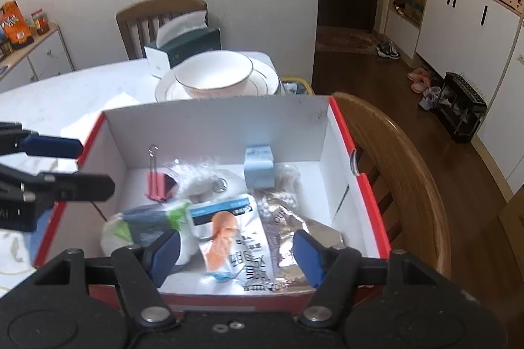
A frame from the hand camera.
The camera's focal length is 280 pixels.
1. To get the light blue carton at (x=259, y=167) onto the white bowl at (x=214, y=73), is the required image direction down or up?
up
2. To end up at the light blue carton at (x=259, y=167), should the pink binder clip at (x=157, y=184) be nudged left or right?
right
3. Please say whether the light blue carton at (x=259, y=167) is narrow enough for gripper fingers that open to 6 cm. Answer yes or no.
yes
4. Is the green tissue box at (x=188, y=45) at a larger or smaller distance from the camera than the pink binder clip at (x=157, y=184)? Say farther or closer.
farther
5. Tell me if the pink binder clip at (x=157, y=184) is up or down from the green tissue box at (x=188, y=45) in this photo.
down
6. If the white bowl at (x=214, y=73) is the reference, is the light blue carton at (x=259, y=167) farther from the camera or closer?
closer
